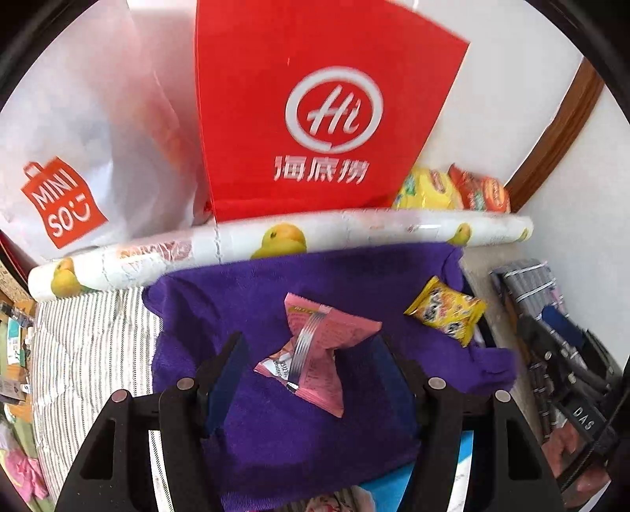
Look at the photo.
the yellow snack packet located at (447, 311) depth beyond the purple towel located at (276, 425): 5.4 centimetres
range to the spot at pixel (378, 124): 18.3 centimetres
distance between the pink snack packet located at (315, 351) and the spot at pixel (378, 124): 19.8 centimetres
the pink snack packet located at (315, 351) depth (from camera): 15.9 centimetres
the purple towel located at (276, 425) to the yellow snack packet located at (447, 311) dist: 20.1 centimetres
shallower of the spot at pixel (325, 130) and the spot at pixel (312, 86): the spot at pixel (312, 86)
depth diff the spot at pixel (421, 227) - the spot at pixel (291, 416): 7.9 centimetres
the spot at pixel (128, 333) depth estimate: 19.0 centimetres
